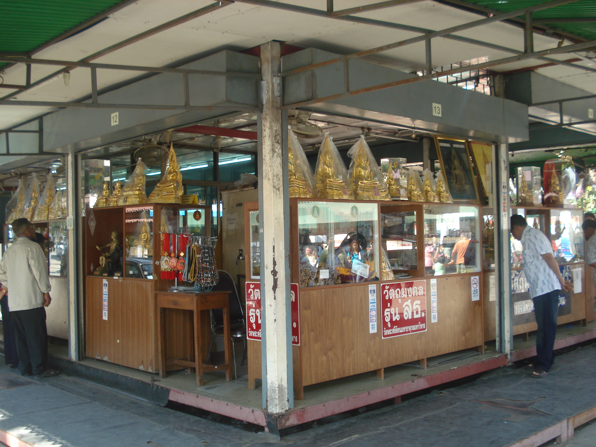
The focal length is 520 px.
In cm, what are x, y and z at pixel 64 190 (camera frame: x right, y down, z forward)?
(-365, -51, 808)

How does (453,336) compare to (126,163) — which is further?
(126,163)

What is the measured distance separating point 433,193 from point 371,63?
217 centimetres

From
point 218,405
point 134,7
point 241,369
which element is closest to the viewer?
point 134,7

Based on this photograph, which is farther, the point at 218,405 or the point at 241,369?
the point at 241,369

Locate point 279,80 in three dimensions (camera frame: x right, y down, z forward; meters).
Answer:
(-0.17, -1.27, 4.57)

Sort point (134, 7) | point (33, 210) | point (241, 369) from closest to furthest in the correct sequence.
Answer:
point (134, 7) → point (241, 369) → point (33, 210)

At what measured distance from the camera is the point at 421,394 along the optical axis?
19.2 feet

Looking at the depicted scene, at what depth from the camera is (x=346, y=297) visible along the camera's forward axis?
204 inches

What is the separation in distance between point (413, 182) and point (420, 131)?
2.06 feet

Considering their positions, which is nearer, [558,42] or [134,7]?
[134,7]

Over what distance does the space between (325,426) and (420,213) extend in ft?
8.86

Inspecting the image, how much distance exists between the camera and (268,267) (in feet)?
14.6

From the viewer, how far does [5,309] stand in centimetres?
733

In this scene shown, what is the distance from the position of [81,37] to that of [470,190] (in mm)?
4924

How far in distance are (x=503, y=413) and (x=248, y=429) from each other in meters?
2.40

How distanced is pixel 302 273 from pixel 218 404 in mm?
1439

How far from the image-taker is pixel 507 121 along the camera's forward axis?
6598 mm

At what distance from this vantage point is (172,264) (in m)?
5.86

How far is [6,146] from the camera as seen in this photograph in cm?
750

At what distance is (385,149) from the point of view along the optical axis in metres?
10.2

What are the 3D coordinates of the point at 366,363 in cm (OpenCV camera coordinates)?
(70, 143, 530)

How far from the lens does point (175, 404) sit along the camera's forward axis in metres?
5.66
